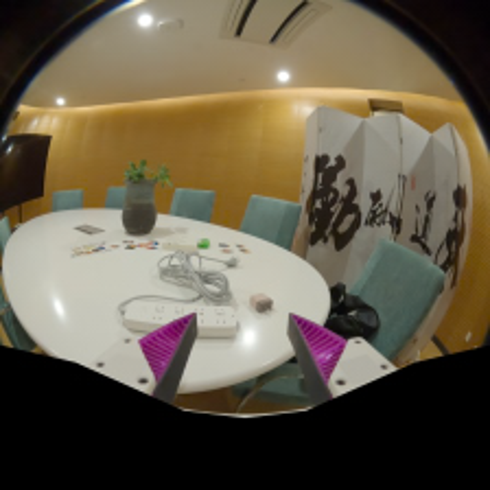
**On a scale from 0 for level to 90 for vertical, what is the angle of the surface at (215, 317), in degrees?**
about 3 degrees

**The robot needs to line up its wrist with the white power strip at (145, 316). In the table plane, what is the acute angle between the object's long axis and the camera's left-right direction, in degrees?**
about 10 degrees

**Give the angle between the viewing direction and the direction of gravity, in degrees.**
about 73 degrees

